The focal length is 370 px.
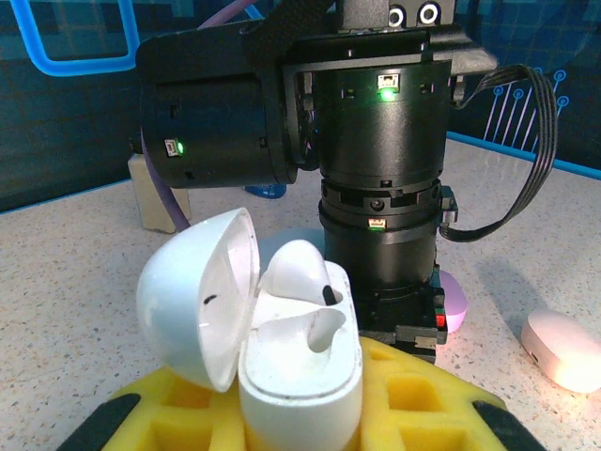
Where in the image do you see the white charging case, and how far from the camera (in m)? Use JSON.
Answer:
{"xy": [302, 381], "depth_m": 0.055}

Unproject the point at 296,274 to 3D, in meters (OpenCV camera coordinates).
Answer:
(-0.001, 0.010, 0.075)

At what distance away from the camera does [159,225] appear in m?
0.40

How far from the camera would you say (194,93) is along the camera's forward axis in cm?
14.5

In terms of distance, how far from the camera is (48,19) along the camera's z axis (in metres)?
0.43

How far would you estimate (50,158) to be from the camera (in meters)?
0.49

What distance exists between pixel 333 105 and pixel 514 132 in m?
0.69

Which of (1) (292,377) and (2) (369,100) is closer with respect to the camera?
(1) (292,377)

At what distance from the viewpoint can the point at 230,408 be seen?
6.1cm

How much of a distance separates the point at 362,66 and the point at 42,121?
19.39 inches

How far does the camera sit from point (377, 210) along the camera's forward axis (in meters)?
0.15

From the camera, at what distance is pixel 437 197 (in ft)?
0.53

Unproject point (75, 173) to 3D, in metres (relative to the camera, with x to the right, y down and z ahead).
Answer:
(-0.319, -0.073, 0.514)

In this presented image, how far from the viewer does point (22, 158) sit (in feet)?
1.53

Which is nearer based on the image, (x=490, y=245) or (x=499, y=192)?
(x=490, y=245)

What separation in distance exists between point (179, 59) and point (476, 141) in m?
0.72

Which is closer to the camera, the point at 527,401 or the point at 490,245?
the point at 527,401

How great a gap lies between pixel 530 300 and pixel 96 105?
0.56 metres
